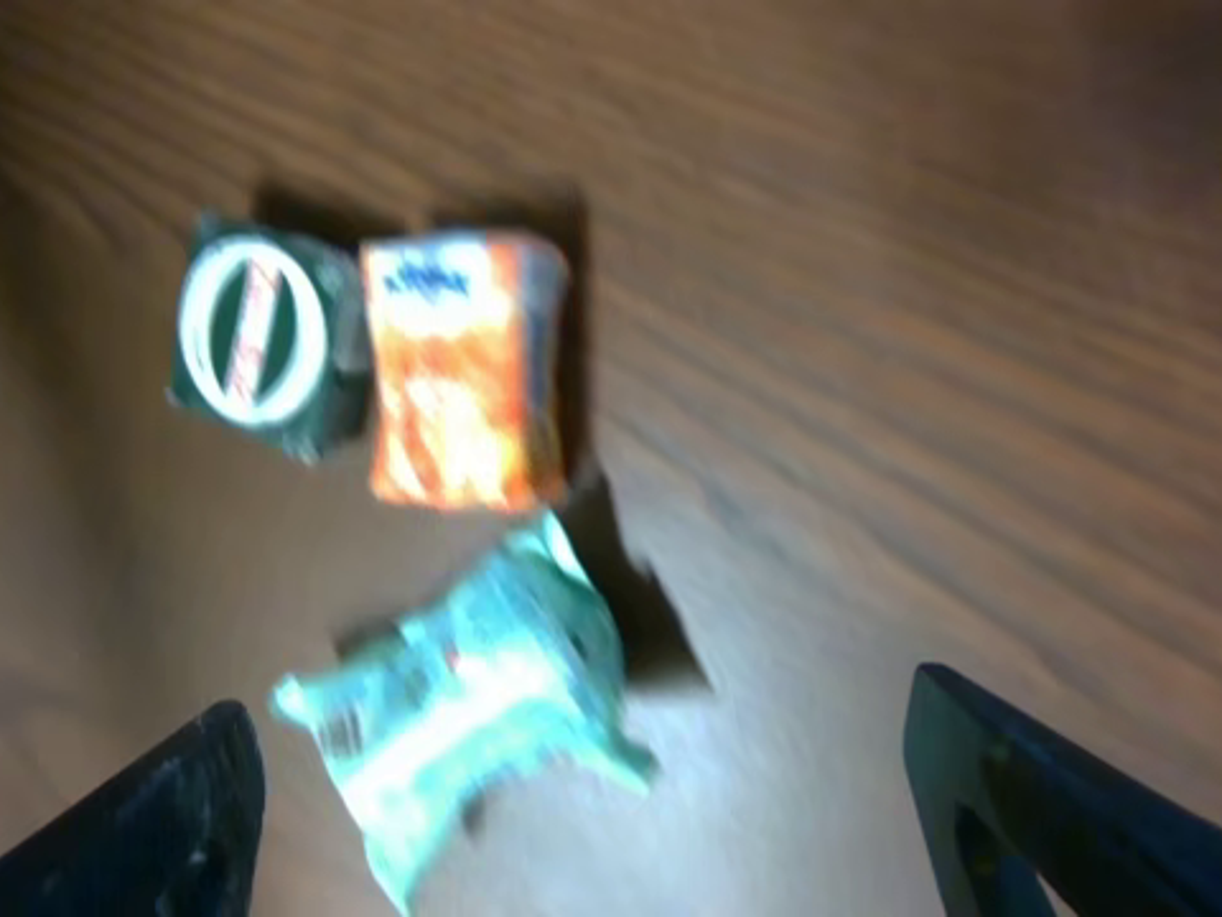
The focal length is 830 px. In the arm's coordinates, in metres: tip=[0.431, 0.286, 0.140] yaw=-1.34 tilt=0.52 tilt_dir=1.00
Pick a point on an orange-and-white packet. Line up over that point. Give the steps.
Orange-and-white packet: pixel (462, 289)
Spot straight below the gripper: (759, 551)
Error right in the picture ≈ -0.075 m
Error up in the picture ≈ 0.071 m
Picture right, in the arm's axes = (cos(yaw), sin(yaw)) = (cos(-1.34), sin(-1.34)) = (0.229, -0.973)
Picture up, in the arm's axes = (-sin(yaw), cos(yaw)) = (0.973, 0.229)
Move = error right × picture right + error up × picture up = -0.075 × (0.229, -0.973) + 0.071 × (0.973, 0.229) = (0.052, 0.089) m
Goal = tip + move = (0.431, 0.286) + (0.052, 0.089) = (0.483, 0.375) m
Distance to move = √(0.052² + 0.089²) = 0.103 m
Lined up before the move (within 0.02 m)? 0.103 ≥ 0.02, so no
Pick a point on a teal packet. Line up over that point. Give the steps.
Teal packet: pixel (479, 696)
Spot straight below the gripper: (759, 551)
Error right in the picture ≈ -0.070 m
Error up in the picture ≈ -0.039 m
Picture right, in the arm's axes = (cos(yaw), sin(yaw)) = (cos(-1.34), sin(-1.34)) = (0.229, -0.973)
Picture up, in the arm's axes = (-sin(yaw), cos(yaw)) = (0.973, 0.229)
Move = error right × picture right + error up × picture up = -0.070 × (0.229, -0.973) + (-0.039) × (0.973, 0.229) = (-0.054, 0.059) m
Goal = tip + move = (0.431, 0.286) + (-0.054, 0.059) = (0.377, 0.345) m
Distance to move = √((-0.054)² + 0.059²) = 0.080 m
Lined up before the move (within 0.02 m)? 0.080 ≥ 0.02, so no
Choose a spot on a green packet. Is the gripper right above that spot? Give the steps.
Green packet: pixel (271, 355)
Spot straight below the gripper: (759, 551)
Error right in the picture ≈ -0.146 m
Error up in the picture ≈ 0.056 m
Picture right, in the arm's axes = (cos(yaw), sin(yaw)) = (cos(-1.34), sin(-1.34)) = (0.229, -0.973)
Picture up, in the arm's axes = (-sin(yaw), cos(yaw)) = (0.973, 0.229)
Move = error right × picture right + error up × picture up = -0.146 × (0.229, -0.973) + 0.056 × (0.973, 0.229) = (0.021, 0.155) m
Goal = tip + move = (0.431, 0.286) + (0.021, 0.155) = (0.452, 0.441) m
Distance to move = √(0.021² + 0.155²) = 0.156 m
Lined up (within 0.02 m)? 0.156 ≥ 0.02, so no
